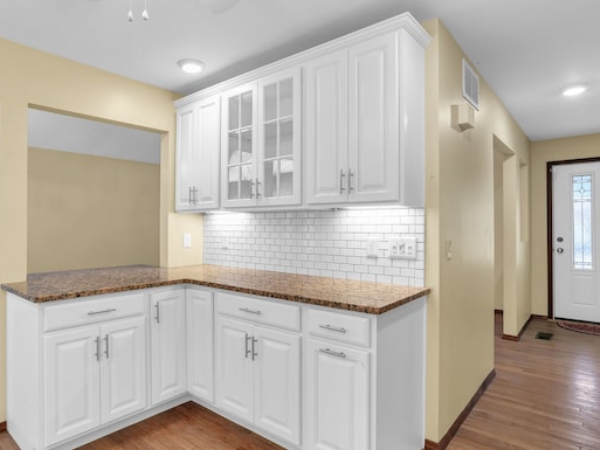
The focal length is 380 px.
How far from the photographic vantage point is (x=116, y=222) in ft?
19.3

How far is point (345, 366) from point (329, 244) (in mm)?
1021

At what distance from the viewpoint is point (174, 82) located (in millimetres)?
3146

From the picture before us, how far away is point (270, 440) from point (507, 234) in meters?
3.63

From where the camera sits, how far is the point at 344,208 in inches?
96.1

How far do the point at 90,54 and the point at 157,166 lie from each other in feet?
12.9

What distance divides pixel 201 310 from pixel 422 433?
1562mm

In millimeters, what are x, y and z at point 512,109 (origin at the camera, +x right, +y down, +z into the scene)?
(2125, -1159, 3968)

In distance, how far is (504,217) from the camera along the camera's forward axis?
456 cm

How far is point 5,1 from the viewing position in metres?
1.99

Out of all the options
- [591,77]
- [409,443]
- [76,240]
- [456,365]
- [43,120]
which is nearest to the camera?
[409,443]

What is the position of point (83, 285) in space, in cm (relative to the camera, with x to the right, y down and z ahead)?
(-136, 38, 227)

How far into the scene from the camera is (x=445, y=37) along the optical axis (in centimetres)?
235

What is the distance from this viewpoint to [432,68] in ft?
7.44

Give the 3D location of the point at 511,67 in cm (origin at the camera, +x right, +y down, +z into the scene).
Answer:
(157, -118, 296)

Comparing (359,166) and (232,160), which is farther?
(232,160)

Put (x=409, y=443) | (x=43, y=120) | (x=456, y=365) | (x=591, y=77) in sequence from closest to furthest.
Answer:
(x=409, y=443), (x=456, y=365), (x=591, y=77), (x=43, y=120)

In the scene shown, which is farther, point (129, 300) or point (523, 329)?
point (523, 329)

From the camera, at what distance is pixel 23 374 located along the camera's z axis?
6.76 feet

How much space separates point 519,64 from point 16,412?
4.12 m

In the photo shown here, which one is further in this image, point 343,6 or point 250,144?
point 250,144

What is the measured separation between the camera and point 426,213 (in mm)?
2263

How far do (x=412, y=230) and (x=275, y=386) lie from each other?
1.22 m
